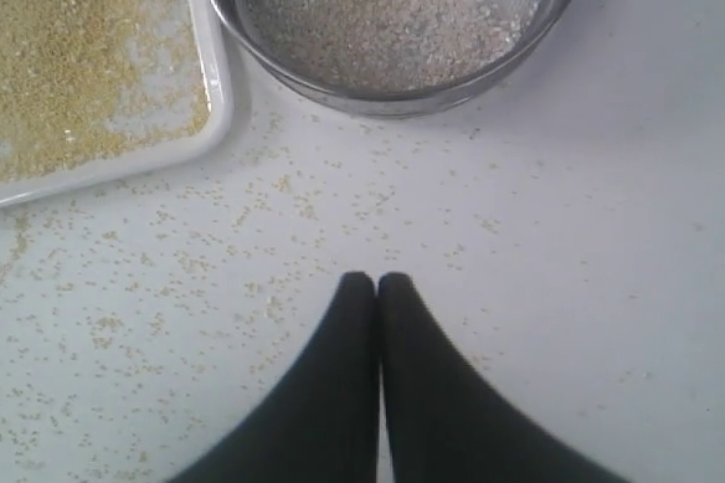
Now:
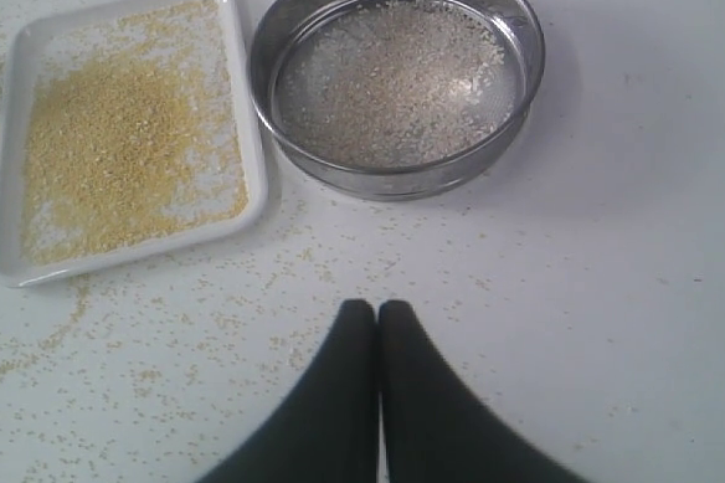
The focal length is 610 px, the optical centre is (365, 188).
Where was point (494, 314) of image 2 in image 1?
[502, 263]
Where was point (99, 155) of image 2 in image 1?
[20, 48]
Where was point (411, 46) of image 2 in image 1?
out of view
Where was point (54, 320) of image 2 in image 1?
out of view
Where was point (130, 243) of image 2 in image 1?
[72, 166]
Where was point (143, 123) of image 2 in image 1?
[70, 3]
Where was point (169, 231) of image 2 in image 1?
[116, 151]
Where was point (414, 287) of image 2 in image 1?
[409, 227]
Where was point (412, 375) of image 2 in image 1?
on the gripper
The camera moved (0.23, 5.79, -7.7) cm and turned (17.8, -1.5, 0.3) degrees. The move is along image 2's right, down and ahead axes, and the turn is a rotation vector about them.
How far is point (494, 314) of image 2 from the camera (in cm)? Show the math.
Match in image 1: (502, 263)
Lens distortion: small
Corrected for the turn = (502, 263) rotated by (-17.8, 1.5, -0.3) degrees = (534, 470)
Shift in y = 470 − 314 = 156 px
Pixels from centre = 470 − 188 = 282 px
Depth = (focal length × move down − pixels from centre × move ahead) ÷ shift = (610 × 5.79 − 282 × (-7.7)) ÷ 156 = (3531.9 − (-2171.4)) ÷ 156 = 5703.3 ÷ 156 = 36.6 cm
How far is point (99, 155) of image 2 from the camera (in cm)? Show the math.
Match in image 1: (20, 48)
Lens distortion: small
Corrected for the turn = (20, 48) rotated by (-17.8, 1.5, -0.3) degrees = (48, 242)
Shift in y = 242 − 155 = 87 px
Pixels from centre = 242 − 188 = 54 px
Depth = (focal length × move down − pixels from centre × move ahead) ÷ shift = (610 × 5.79 − 54 × (-7.7)) ÷ 87 = (3531.9 − (-415.8)) ÷ 87 = 3947.7 ÷ 87 = 45.4 cm
